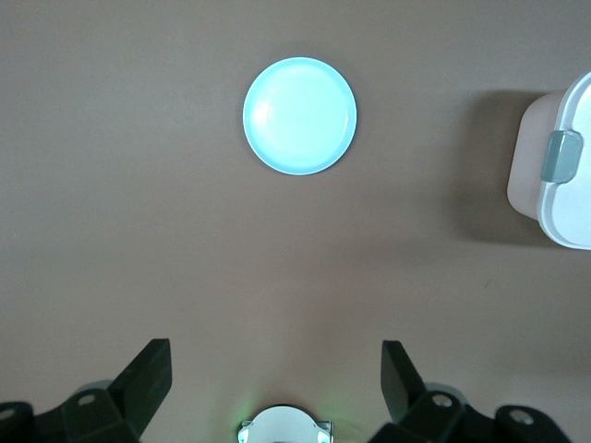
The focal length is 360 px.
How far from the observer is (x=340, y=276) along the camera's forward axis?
66.0 cm

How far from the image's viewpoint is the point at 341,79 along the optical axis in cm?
56.8

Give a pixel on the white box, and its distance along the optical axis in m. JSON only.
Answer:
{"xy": [569, 194], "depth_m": 0.460}

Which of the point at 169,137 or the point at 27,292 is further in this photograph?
the point at 27,292

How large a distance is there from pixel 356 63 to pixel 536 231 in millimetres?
428

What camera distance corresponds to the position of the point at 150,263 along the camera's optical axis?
2.187 ft

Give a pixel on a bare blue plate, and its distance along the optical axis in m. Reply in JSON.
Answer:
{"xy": [299, 116], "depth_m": 0.592}

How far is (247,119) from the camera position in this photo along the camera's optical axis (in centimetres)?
58.9

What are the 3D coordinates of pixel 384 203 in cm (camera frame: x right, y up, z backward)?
(15.1, 3.9, -62.6)

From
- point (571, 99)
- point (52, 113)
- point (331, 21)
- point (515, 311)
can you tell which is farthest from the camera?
point (515, 311)

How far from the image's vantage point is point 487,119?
58.9 centimetres

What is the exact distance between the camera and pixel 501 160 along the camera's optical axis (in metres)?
0.602

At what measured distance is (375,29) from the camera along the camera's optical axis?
1.852 ft

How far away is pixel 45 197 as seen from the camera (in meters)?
0.645

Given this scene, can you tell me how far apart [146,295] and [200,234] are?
0.545ft

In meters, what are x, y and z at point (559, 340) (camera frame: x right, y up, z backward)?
(0.495, -0.218, -0.673)

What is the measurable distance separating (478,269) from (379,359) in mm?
253

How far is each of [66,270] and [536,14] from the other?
3.016 ft

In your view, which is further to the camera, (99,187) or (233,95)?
(99,187)
